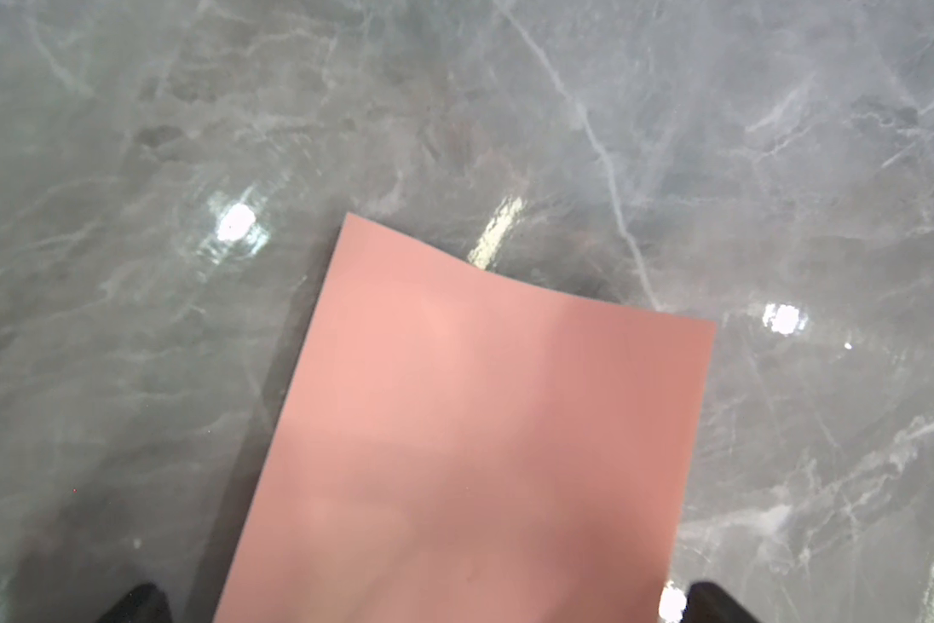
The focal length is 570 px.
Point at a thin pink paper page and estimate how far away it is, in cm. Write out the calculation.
Position in the image: (449, 571)
Opposite edges: (274, 436), (670, 559)
Span in the image = sqrt((670 - 274)**2 + (559 - 436)**2) = 415 px
Actual span ~ 7.8 cm
Depth = focal length * actual span / span in the image = 570 * 7.8 / 415 = 10.7 cm
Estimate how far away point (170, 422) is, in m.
0.103
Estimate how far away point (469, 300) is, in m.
0.119
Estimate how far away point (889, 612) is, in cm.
15.8
